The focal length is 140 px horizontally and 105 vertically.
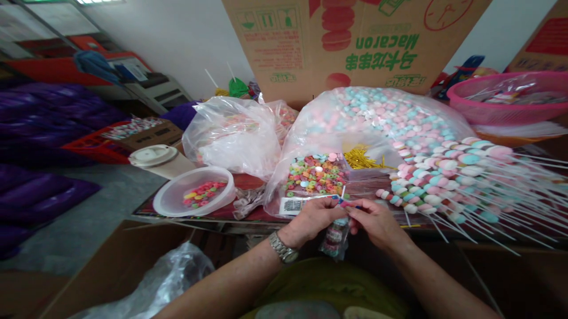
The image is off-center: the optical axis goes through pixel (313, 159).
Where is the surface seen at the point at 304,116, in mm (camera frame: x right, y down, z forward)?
(-28, -175, 436)

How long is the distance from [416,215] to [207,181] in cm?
56.6

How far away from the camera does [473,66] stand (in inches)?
25.72

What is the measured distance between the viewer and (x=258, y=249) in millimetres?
213

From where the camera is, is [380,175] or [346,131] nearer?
[380,175]

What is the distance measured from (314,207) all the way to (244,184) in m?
0.259

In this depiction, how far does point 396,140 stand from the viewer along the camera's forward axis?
42.4 cm

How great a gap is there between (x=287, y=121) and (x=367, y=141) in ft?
1.054

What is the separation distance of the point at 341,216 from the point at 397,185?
0.193 m

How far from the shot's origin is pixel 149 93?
65.51 inches

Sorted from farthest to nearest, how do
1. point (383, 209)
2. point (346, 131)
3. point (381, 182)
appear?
1. point (346, 131)
2. point (381, 182)
3. point (383, 209)

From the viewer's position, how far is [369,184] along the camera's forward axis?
40.3 cm

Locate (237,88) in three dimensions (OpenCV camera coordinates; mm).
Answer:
(-888, -1108, 1657)

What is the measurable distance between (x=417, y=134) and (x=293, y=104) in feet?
1.783

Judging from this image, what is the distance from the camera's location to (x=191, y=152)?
0.433m

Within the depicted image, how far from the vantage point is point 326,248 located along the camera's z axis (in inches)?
10.21

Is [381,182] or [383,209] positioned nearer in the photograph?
[383,209]

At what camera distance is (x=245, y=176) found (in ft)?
1.444

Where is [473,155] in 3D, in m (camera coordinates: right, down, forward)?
(0.323, -0.010, 0.287)

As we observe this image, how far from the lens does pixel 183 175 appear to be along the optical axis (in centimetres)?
36.8

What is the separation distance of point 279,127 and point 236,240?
891 millimetres

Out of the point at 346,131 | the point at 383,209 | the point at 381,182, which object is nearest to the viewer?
the point at 383,209

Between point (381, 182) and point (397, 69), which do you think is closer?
point (381, 182)
